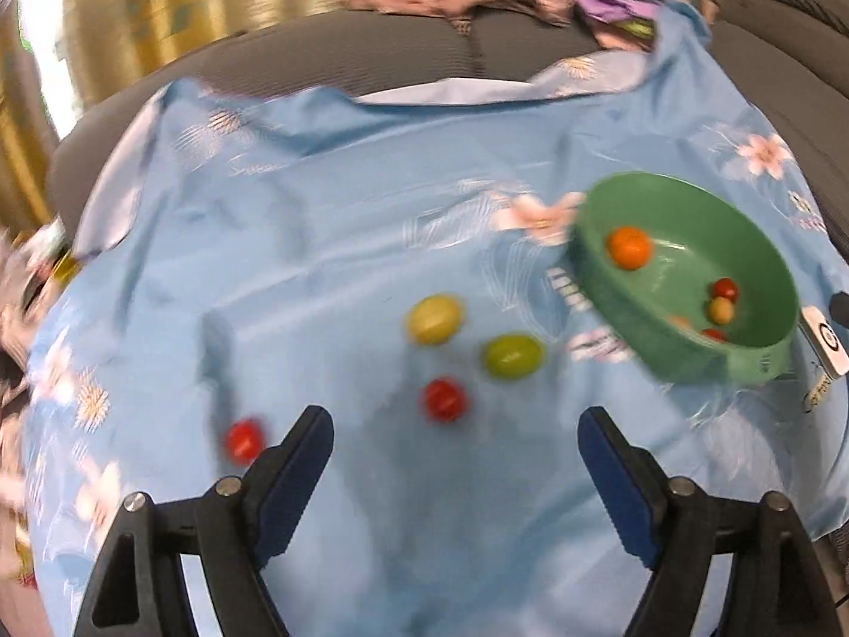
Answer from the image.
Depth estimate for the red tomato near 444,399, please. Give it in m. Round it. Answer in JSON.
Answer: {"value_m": 0.22}
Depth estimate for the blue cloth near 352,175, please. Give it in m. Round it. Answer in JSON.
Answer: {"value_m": 0.42}
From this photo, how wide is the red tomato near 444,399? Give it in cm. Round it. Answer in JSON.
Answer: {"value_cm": 3}
